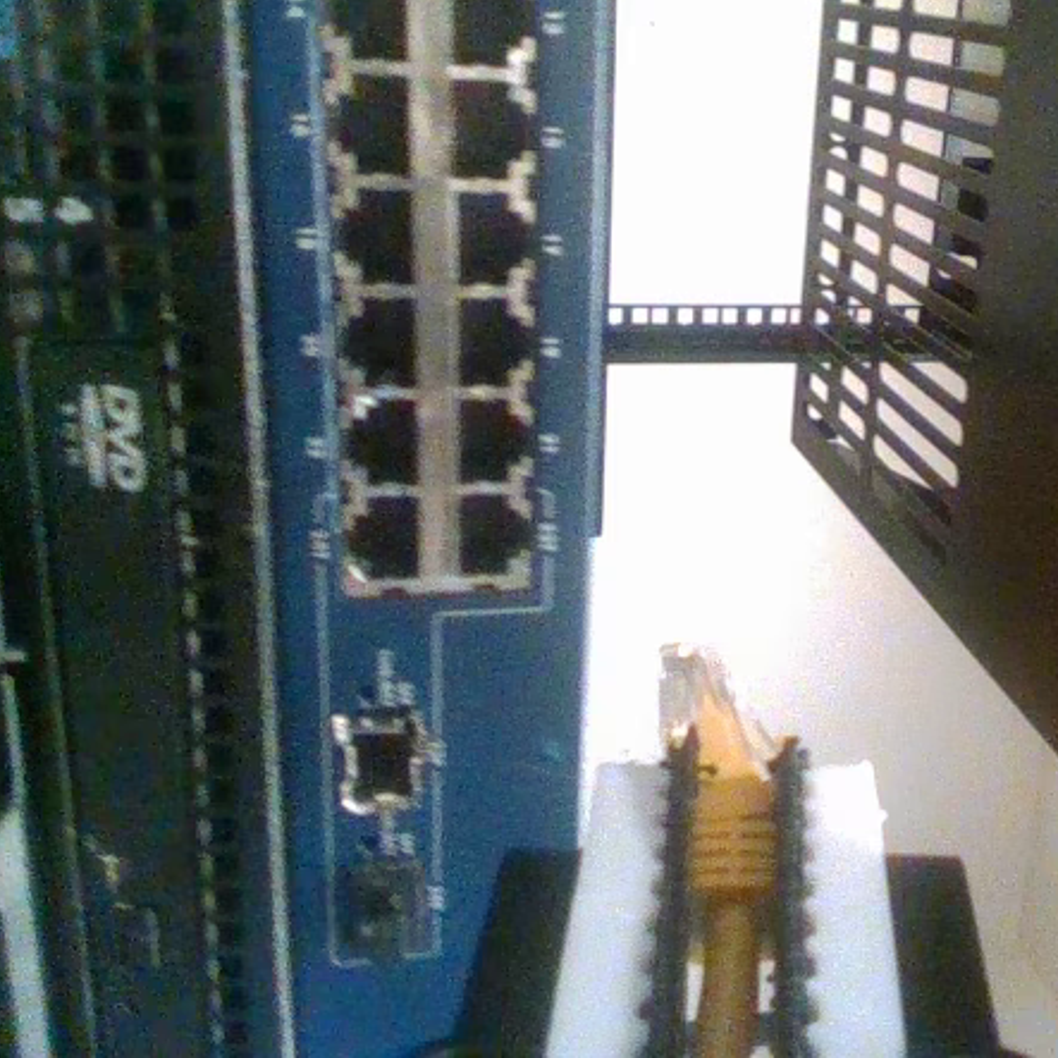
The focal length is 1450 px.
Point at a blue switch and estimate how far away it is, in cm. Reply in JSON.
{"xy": [517, 698], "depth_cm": 21.6}
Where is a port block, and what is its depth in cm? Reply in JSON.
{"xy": [435, 271], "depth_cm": 19.1}
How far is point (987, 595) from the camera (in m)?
0.453
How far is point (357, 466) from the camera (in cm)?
19.8
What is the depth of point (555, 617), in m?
0.214
